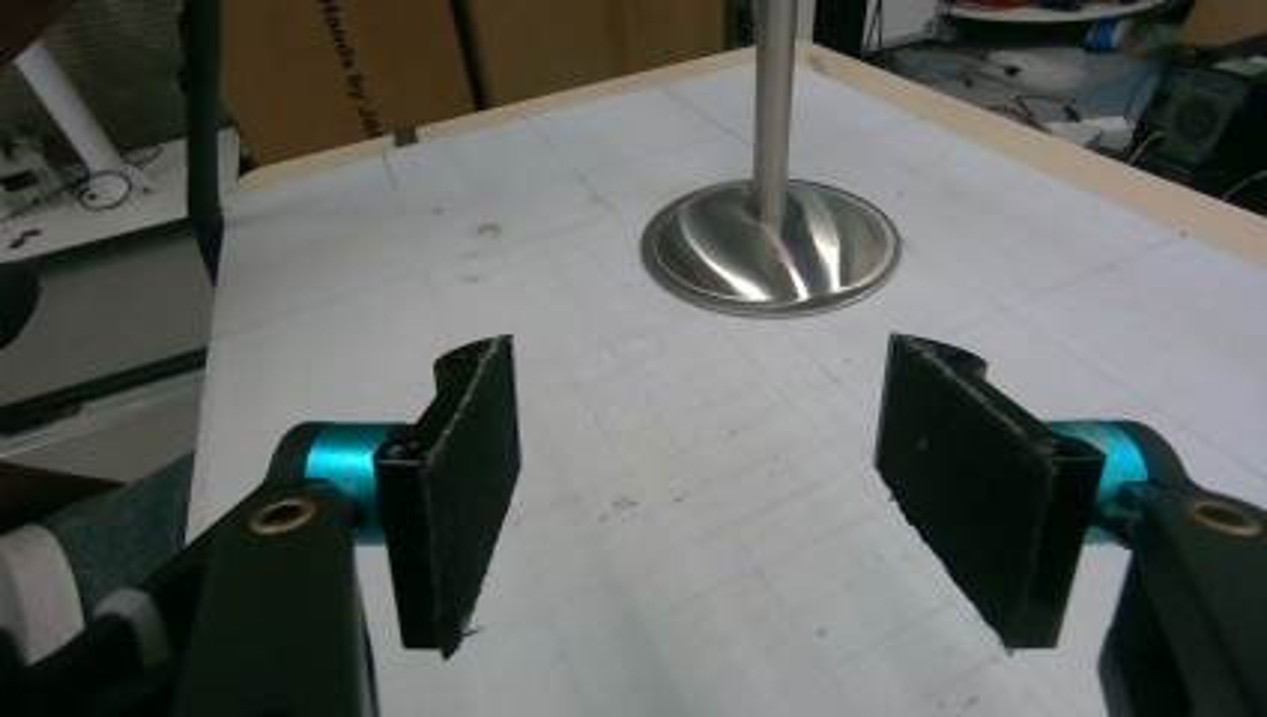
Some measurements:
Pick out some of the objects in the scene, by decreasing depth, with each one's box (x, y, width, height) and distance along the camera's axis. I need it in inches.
1. brown cardboard box: [221, 0, 254, 164]; 63.3 in
2. black electronic device: [1133, 57, 134, 140]; 50.9 in
3. silver metal stand: [642, 0, 257, 317]; 14.1 in

